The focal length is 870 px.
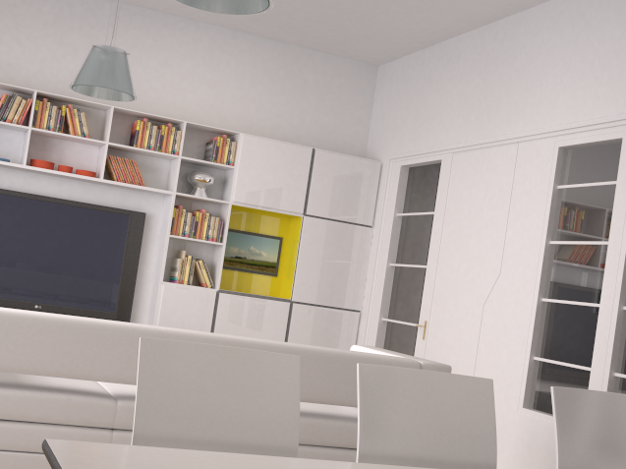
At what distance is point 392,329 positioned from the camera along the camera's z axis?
850cm

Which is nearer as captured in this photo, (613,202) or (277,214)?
(613,202)

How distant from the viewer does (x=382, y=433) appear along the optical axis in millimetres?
2548

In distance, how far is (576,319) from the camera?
5917 millimetres

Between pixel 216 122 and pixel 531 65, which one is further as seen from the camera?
pixel 216 122

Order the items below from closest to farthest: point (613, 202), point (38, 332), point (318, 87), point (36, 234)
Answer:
point (38, 332), point (613, 202), point (36, 234), point (318, 87)

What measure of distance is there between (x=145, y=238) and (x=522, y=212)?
3383 millimetres

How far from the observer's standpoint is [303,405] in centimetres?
451

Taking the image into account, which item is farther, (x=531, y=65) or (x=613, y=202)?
(x=531, y=65)

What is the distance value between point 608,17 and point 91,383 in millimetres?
4209

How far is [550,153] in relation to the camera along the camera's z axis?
6.37 meters

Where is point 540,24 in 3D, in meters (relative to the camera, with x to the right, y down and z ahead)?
(1.69, -1.56, 6.72)

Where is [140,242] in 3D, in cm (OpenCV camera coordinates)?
(-158, 7, 786)

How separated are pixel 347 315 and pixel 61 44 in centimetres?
367

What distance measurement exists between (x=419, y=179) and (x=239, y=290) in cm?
206

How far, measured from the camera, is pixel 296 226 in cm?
840

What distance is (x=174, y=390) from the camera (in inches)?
91.2

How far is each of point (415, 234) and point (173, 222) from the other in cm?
238

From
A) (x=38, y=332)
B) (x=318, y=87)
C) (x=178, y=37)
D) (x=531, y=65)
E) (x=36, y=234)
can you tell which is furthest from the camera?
(x=318, y=87)

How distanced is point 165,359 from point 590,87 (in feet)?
15.1

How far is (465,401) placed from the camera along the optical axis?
2714 millimetres

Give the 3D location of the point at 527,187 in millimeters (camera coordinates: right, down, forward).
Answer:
(1557, -341, 6543)

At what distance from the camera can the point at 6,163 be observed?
23.6ft
